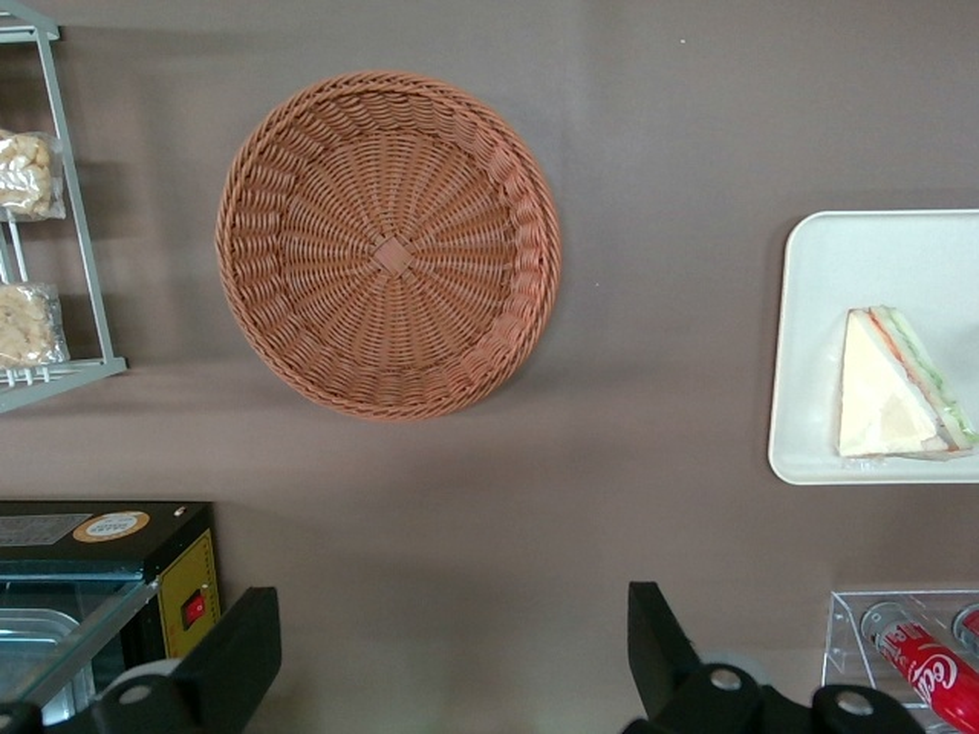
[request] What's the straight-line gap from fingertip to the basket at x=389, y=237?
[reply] about 17 inches
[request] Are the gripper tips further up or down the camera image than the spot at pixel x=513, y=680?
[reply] up
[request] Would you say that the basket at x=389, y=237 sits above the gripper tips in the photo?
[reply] yes
